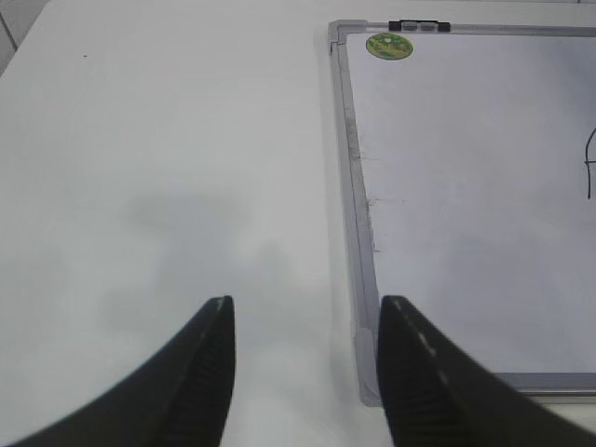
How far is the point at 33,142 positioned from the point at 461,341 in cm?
41.0

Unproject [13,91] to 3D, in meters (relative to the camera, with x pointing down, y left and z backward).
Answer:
(-0.120, 0.293, -0.476)

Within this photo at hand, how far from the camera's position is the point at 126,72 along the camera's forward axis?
0.503 metres

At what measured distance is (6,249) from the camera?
0.361m

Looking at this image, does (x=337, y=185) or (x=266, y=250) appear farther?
(x=337, y=185)

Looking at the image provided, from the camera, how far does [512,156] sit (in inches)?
17.15

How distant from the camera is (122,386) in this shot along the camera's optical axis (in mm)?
78

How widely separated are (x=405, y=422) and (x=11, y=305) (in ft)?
1.079

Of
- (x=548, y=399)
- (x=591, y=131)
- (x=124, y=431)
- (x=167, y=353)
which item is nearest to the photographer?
(x=124, y=431)

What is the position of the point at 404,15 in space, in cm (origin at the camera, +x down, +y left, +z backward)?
(-24.6, -13.6, -58.8)

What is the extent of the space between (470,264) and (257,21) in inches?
15.49

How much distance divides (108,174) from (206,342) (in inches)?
14.08

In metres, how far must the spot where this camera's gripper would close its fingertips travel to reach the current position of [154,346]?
0.230

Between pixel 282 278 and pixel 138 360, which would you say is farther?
pixel 282 278

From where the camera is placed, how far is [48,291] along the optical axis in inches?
13.37

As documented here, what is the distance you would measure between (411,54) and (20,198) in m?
0.427

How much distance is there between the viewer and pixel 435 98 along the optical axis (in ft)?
1.593

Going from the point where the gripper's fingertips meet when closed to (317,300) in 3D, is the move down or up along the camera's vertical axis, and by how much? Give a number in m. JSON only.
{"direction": "down", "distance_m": 0.037}

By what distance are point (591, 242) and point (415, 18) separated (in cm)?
35.2

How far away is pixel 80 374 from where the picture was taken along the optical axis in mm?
304

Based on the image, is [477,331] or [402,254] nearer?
[477,331]

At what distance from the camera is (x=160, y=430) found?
0.212 feet

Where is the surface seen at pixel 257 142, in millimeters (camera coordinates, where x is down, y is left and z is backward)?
(-64, 39, -442)

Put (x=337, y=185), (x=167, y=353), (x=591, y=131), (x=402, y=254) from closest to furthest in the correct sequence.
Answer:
(x=167, y=353), (x=402, y=254), (x=337, y=185), (x=591, y=131)

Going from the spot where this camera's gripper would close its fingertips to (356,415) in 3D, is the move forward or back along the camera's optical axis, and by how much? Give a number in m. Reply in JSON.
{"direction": "forward", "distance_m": 0.173}

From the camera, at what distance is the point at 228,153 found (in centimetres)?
43.2

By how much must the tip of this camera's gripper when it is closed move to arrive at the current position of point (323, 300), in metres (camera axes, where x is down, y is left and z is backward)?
(0.037, -0.017, -0.221)
